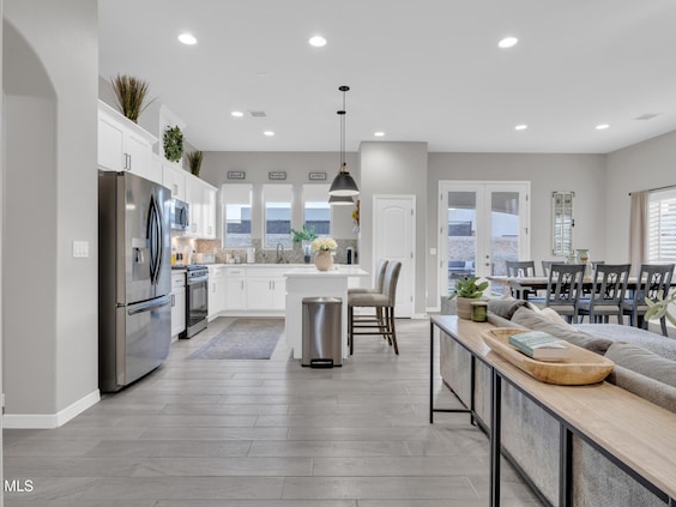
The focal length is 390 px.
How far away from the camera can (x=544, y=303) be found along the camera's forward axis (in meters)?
4.76

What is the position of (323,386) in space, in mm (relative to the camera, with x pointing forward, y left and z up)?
(3204, 126, -1104)

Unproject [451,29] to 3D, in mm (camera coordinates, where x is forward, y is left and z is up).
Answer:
(3282, -958, 1900)

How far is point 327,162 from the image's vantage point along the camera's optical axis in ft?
23.8

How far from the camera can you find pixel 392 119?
546 cm

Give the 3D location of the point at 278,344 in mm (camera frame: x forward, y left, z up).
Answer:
(4644, 718, -1097)

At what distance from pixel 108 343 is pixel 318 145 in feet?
16.1

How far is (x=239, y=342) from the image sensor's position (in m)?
4.74

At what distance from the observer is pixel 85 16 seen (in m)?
2.75

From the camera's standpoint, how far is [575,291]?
4.47m

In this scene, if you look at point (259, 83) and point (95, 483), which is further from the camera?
point (259, 83)

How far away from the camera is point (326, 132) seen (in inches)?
238

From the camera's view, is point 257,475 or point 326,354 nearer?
point 257,475

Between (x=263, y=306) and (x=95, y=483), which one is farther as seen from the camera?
(x=263, y=306)

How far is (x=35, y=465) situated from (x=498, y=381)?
2.33 m

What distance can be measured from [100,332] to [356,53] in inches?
130

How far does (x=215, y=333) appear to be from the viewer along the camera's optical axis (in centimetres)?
521

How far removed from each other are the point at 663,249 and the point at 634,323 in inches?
91.2

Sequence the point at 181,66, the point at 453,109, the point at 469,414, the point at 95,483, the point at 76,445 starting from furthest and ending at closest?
the point at 453,109
the point at 181,66
the point at 469,414
the point at 76,445
the point at 95,483

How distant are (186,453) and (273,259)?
5.15 metres

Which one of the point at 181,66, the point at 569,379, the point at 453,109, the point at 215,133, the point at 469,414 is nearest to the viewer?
the point at 569,379

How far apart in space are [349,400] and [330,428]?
0.48 metres

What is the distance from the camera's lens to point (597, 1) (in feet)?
9.60
